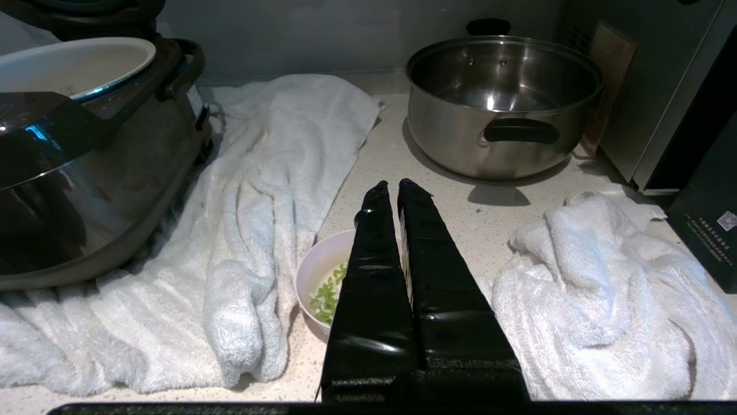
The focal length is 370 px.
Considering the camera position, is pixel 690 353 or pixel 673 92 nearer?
pixel 690 353

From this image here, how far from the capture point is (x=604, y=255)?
34.2 centimetres

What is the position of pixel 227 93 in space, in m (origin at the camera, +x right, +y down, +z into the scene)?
(-0.264, -0.217, 0.684)

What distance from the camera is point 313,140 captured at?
54.9 cm

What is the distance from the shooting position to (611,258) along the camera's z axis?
34.0 centimetres

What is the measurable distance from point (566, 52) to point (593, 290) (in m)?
0.374

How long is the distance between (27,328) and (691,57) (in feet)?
2.238

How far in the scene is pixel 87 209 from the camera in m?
0.325

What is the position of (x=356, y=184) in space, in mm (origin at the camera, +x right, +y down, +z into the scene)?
(-19, -36, 504)

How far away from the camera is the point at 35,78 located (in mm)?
478

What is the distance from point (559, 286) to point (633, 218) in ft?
0.587

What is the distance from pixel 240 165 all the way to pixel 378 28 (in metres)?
0.355

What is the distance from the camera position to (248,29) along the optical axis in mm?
654

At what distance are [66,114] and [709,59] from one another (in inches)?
21.96

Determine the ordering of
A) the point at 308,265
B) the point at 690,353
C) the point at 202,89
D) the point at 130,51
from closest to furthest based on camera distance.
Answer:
the point at 690,353 → the point at 308,265 → the point at 130,51 → the point at 202,89

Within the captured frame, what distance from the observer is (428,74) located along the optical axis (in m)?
0.552

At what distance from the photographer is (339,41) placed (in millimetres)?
665

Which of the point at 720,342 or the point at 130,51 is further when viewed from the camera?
the point at 130,51

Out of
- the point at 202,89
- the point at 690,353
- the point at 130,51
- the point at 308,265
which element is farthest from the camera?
the point at 202,89

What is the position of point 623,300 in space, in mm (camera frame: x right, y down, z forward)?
(206, 73, 299)

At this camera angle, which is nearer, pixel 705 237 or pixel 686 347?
pixel 686 347

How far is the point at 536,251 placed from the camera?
36.0 centimetres

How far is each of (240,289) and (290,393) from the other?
0.098m
